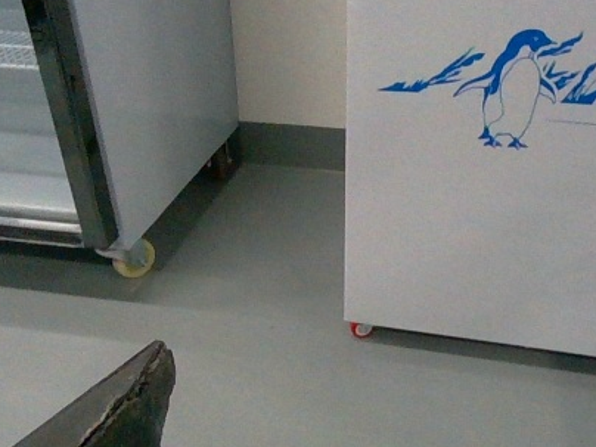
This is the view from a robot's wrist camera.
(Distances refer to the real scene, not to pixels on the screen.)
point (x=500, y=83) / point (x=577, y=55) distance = 0.075 meters.
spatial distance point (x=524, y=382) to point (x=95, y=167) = 0.641 meters.
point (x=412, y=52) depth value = 0.587 meters.
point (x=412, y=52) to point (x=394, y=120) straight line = 0.073 meters.
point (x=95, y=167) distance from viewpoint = 0.795 meters.
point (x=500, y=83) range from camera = 0.578 meters.
